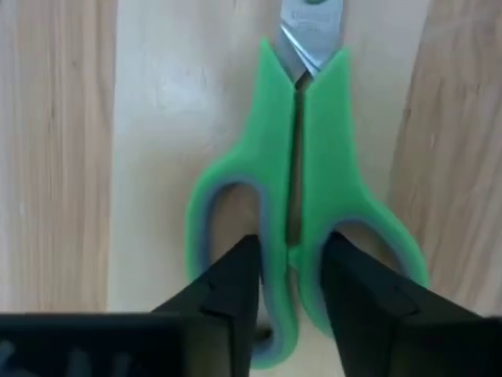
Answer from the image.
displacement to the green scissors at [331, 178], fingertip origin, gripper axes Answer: 0.9 cm right, then 2.7 cm up, then 0.8 cm back
